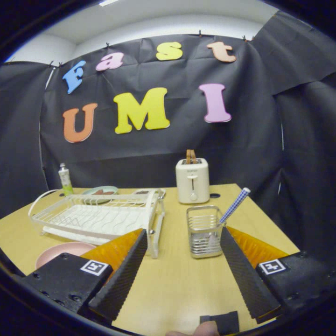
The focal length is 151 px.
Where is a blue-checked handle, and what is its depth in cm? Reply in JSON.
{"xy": [234, 205], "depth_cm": 23.8}
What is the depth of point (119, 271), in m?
0.067
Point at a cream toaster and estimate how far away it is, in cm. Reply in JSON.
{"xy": [192, 180], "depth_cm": 54.3}
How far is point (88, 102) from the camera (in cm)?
77.3
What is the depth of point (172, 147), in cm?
86.7
